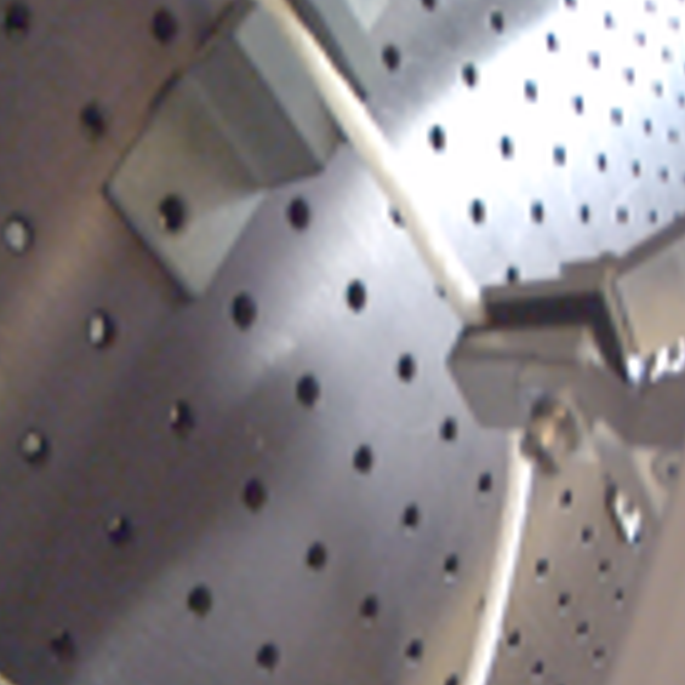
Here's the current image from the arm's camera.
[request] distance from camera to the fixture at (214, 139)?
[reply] Approx. 0.135 metres.
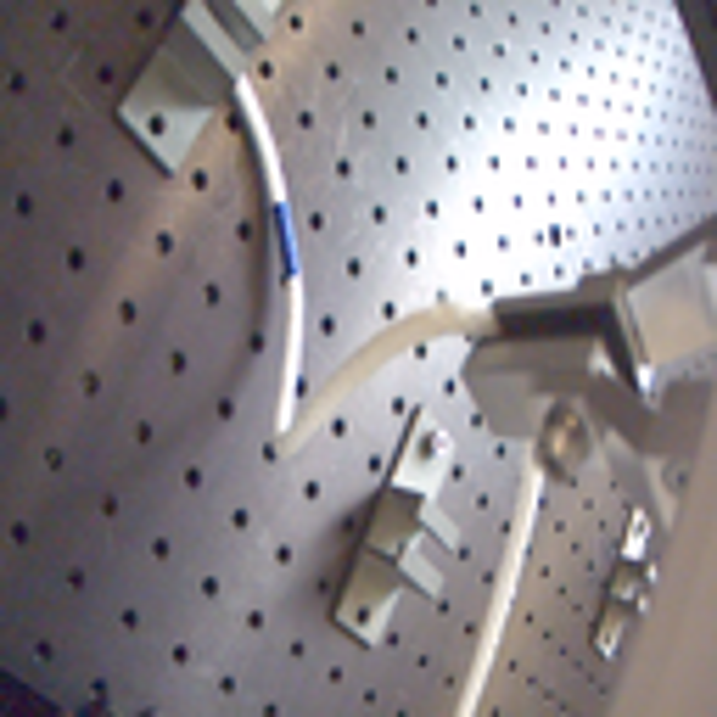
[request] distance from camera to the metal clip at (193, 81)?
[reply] Approx. 0.212 metres.
